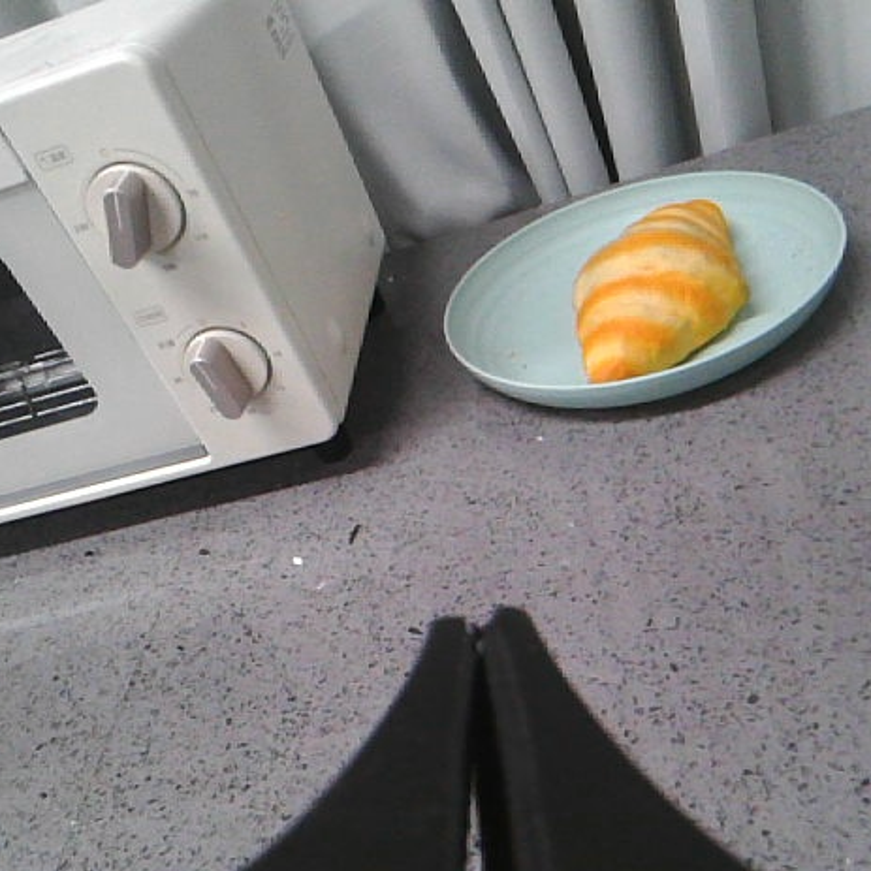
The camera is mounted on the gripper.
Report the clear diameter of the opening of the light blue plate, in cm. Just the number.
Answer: 19.5
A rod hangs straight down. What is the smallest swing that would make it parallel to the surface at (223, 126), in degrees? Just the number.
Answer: 0
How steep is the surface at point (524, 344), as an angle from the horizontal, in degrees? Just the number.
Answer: 6
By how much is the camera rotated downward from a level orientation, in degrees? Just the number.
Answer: 34
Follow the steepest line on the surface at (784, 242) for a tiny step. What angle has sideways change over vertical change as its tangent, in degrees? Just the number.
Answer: 70
